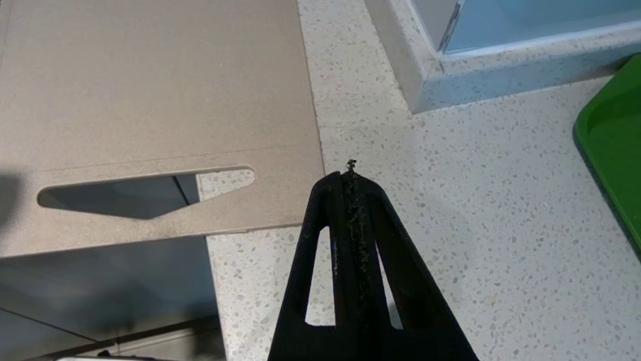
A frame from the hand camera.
Query: camera to the spot at pixel x=32, y=141 distance pls
Give it in m. Number only.
Result: 0.322
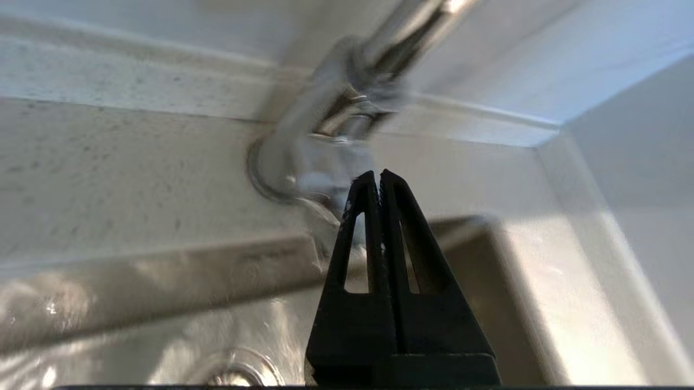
Query: camera to the spot at pixel x=221, y=150 distance pls
Give it in m. Number only.
Result: 0.263
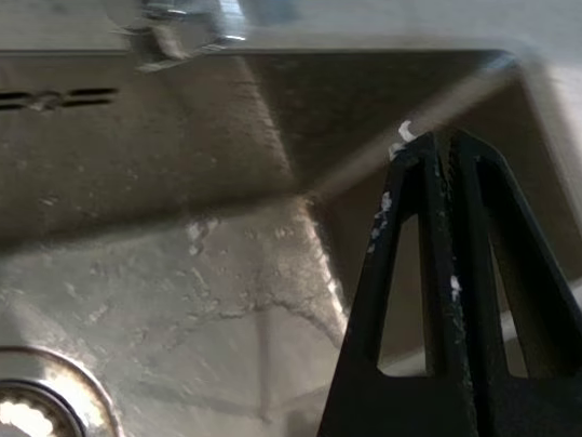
Query: camera to the spot at pixel x=222, y=355 distance pls
Give it in m. Number only.
Result: 0.428
